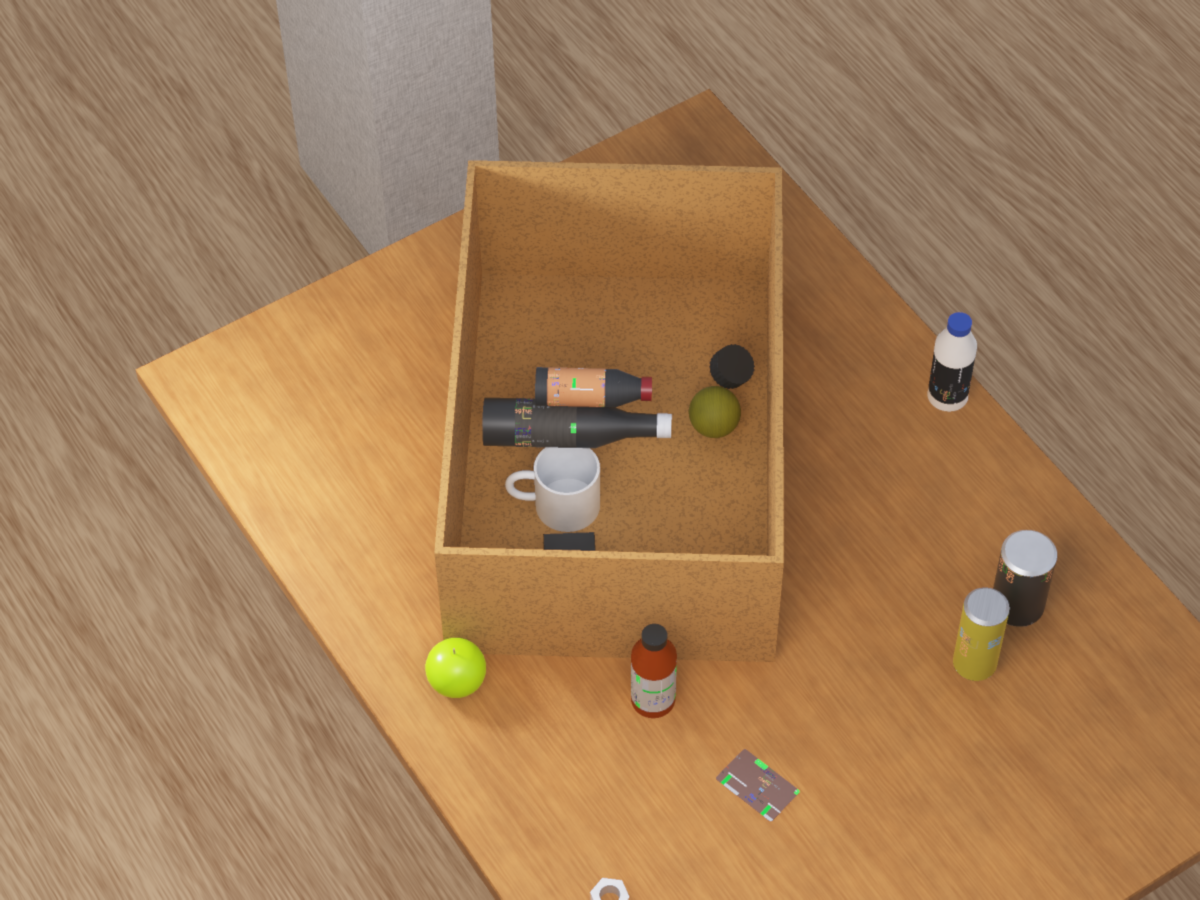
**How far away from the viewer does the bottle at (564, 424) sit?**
roughly 3.3 m

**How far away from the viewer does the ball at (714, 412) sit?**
roughly 3.4 m

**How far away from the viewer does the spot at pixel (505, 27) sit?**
roughly 5.0 m

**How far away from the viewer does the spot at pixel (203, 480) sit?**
roughly 4.4 m

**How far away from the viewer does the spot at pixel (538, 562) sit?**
roughly 3.1 m

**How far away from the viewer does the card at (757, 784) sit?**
roughly 3.1 m

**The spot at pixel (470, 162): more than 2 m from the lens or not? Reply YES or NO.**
YES

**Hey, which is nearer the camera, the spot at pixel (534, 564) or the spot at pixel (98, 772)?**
the spot at pixel (534, 564)

